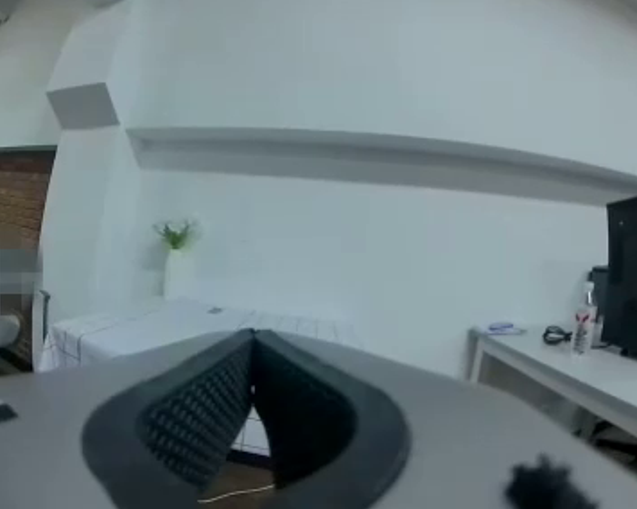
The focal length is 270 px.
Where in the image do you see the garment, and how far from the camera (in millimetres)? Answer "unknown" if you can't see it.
unknown
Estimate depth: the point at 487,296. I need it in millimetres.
~1168 millimetres.
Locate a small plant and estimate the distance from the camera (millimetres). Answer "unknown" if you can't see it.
169,235, 993 millimetres
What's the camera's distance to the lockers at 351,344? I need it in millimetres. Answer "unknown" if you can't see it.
unknown
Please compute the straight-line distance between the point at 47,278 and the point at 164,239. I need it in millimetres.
~643 millimetres.
